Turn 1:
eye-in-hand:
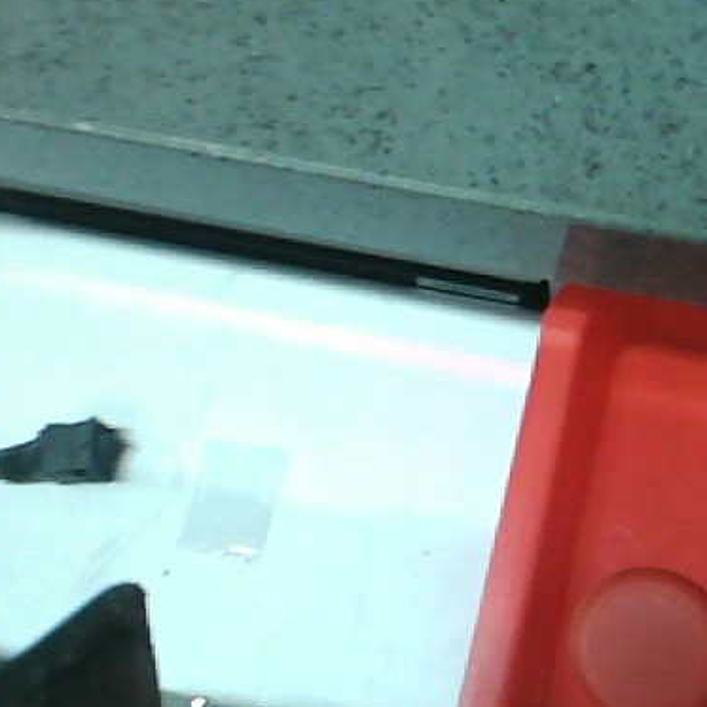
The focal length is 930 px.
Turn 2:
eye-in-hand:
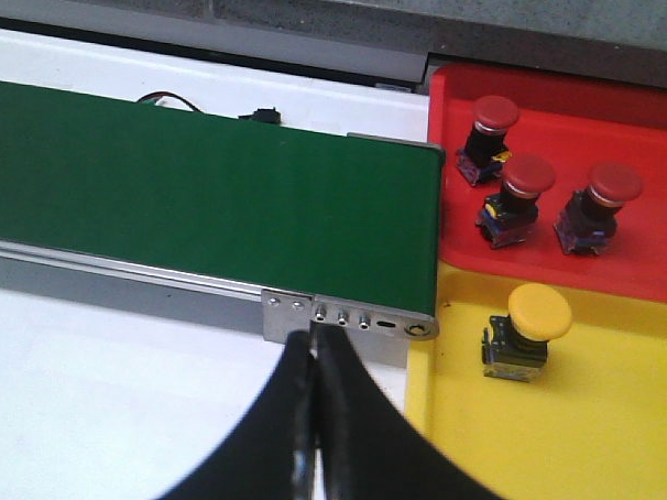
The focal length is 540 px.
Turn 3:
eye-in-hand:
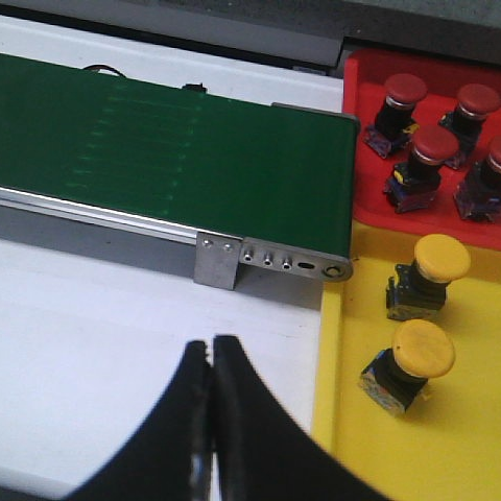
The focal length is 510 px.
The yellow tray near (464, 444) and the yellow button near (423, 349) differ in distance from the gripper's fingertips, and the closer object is the yellow button.
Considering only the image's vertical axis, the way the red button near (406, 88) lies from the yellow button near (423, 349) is up.
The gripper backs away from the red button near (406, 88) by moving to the left.
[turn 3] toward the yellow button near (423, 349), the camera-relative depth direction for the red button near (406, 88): closer
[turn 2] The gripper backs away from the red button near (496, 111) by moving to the left.
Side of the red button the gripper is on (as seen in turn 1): left
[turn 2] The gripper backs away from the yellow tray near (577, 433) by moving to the left.
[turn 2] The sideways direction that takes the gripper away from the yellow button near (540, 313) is left.
